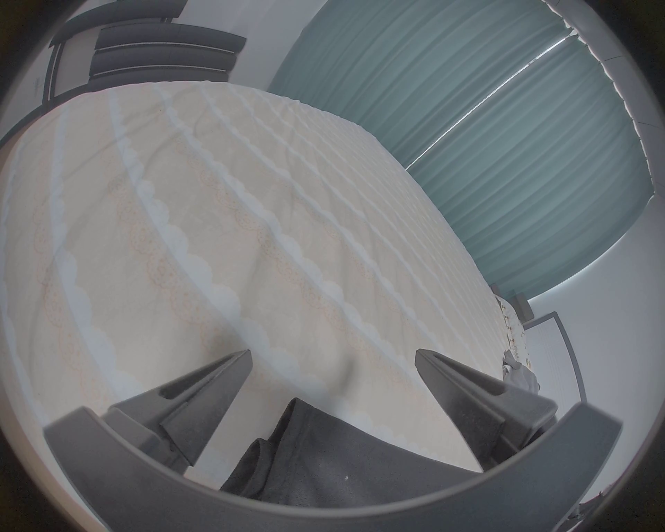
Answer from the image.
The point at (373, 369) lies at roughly 15 cm from the camera.
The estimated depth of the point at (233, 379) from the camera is 7 cm.
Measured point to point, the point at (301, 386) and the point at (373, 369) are 8 cm apart.
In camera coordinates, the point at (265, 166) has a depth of 20 cm.
